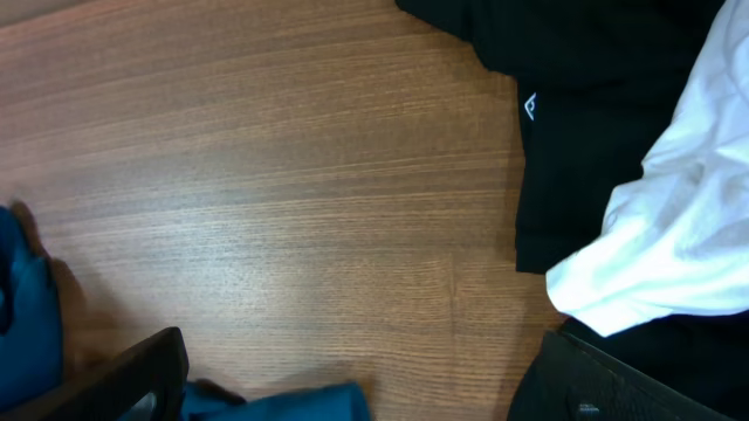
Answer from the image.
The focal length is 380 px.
- If you want to line up with the black garment at (599, 54), is it a left or a right move?
[1] right
[2] left
- [1]
- State the distance between the gripper fingertips and the dark garment at (29, 305).
[1] 122.3 cm
[2] 37.7 cm
[3] 20.9 cm
[4] 67.9 cm
- [2]
- vertical distance from gripper axis to the black garment at (599, 54) (end-effector frame)?
[1] down 6.3 cm
[2] up 6.3 cm
- [2]
- Distance from the jaw tips to the black garment at (599, 54) along the approach axis?
[1] 33.6 cm
[2] 138.7 cm
[3] 16.5 cm
[4] 68.2 cm
- [3]
